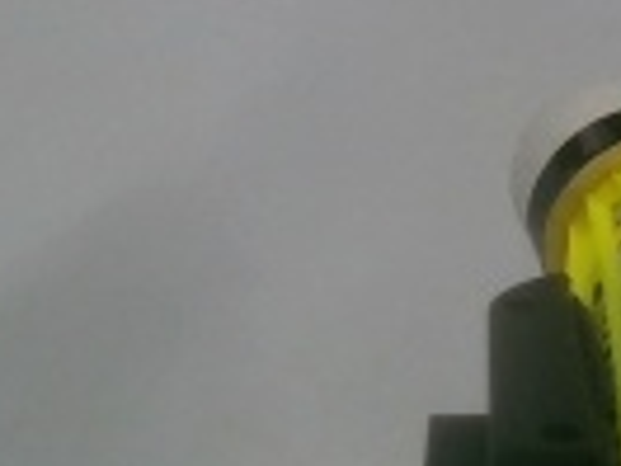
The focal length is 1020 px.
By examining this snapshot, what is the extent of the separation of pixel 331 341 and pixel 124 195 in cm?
5.2

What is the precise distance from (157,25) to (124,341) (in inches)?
3.21

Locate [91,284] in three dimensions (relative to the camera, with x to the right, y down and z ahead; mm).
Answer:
(-41, 10, 206)

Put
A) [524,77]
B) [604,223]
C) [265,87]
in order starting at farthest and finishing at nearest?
[524,77] > [265,87] > [604,223]

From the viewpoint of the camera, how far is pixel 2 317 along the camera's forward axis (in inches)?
7.81

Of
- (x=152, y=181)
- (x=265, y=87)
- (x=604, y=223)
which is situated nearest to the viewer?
(x=604, y=223)

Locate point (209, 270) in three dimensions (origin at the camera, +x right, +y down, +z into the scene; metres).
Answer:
(-0.020, 0.008, 0.214)

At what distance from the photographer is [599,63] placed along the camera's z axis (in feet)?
0.91

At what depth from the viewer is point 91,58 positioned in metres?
0.24

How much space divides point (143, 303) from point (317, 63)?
0.259 ft

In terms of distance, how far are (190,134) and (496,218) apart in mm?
72

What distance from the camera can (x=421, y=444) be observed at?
7.94 inches

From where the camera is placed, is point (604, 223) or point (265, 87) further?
point (265, 87)

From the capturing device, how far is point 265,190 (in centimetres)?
22.8

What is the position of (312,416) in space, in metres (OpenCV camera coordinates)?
(0.001, 0.036, 0.201)

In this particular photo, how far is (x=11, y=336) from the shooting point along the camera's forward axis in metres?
0.20

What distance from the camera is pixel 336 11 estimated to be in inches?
10.40

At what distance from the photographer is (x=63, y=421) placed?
190 millimetres

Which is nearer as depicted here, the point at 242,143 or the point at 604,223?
the point at 604,223

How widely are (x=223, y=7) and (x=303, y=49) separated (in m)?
0.02

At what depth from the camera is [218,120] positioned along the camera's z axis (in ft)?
0.77

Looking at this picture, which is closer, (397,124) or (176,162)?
(176,162)

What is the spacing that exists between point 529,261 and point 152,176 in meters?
0.09
